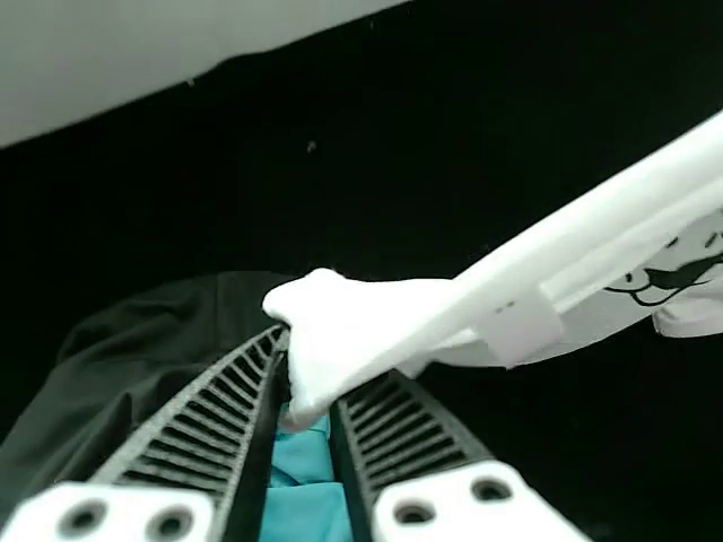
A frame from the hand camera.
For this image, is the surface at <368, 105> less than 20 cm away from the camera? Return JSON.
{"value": false}

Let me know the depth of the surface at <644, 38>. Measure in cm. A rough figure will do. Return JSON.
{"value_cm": 43}

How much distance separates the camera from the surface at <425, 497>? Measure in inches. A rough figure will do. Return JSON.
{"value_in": 3}

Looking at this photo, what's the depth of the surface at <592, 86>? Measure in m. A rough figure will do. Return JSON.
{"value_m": 0.43}

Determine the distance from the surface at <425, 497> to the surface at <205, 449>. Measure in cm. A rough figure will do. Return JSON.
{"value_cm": 4}

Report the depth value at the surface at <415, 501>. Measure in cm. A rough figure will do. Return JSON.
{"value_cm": 8}

